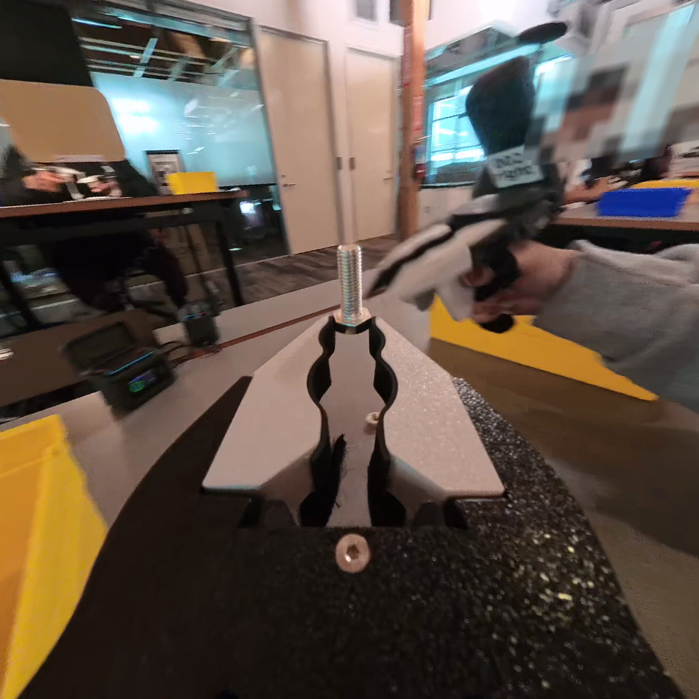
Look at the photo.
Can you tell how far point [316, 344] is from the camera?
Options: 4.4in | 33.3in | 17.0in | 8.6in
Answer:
4.4in
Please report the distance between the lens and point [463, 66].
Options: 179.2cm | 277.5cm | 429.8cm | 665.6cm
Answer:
429.8cm
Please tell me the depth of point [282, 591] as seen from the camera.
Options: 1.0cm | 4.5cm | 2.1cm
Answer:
4.5cm
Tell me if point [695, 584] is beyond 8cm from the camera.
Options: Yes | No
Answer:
Yes
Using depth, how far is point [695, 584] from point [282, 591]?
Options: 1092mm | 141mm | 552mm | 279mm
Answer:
279mm
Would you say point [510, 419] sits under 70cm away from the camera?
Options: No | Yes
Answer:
Yes
